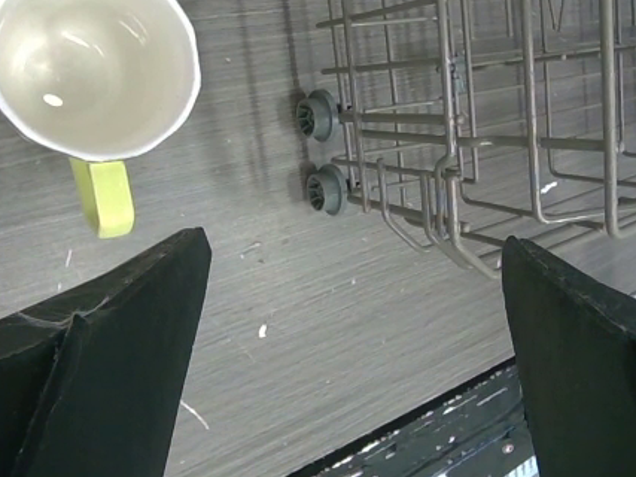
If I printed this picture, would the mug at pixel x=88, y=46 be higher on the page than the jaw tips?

Yes.

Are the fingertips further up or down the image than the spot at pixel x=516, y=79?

Down.

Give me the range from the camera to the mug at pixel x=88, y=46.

About 31.9 cm.

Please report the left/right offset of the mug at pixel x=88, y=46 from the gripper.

Left by 14.9 cm.

